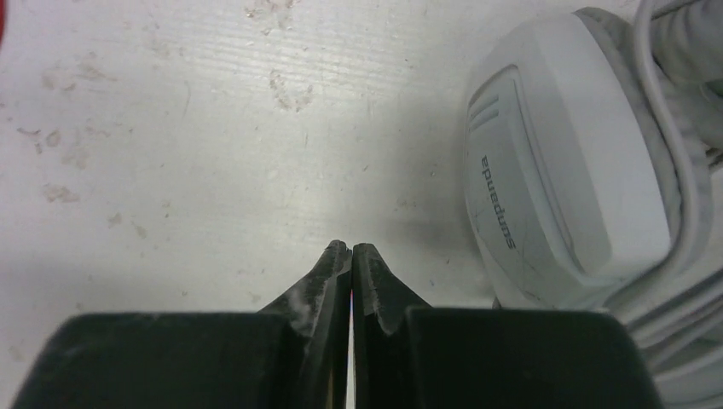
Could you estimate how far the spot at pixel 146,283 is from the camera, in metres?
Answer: 0.229 m.
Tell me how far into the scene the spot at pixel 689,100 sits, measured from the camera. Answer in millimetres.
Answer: 115 mm.
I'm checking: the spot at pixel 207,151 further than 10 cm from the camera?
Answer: Yes.
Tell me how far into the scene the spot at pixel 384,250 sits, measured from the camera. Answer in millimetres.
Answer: 216 mm.
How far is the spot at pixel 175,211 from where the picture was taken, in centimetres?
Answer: 21.6 cm.
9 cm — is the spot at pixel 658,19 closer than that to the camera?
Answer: No.
